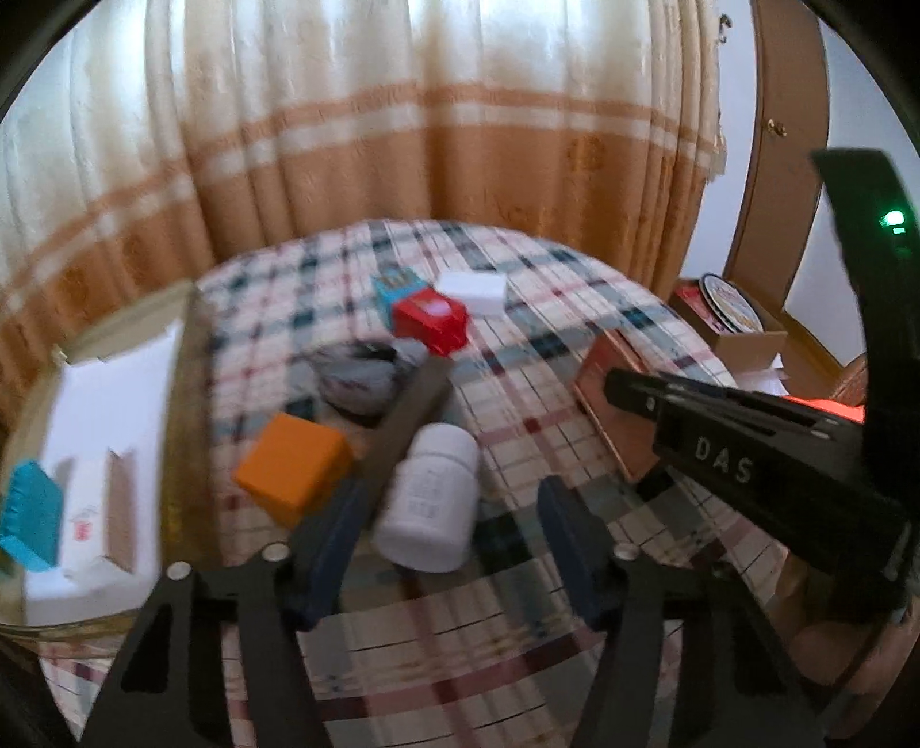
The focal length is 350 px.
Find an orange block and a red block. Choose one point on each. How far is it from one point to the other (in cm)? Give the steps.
Orange block: at (295, 466), depth ≈ 12.7 cm
Red block: at (429, 317), depth ≈ 20.7 cm
Difference across the image ≈ 8.9 cm
Depth difference = 20.7 - 12.7 = 8.0 cm
Total distance = sqrt(difference across the image^2 + depth difference^2) = sqrt(8.9^2 + 8.0^2) = 12.0 cm
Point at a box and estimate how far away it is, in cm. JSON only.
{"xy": [742, 351], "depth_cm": 66.8}
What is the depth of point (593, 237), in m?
0.628
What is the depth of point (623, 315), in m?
0.243
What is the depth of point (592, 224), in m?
0.614
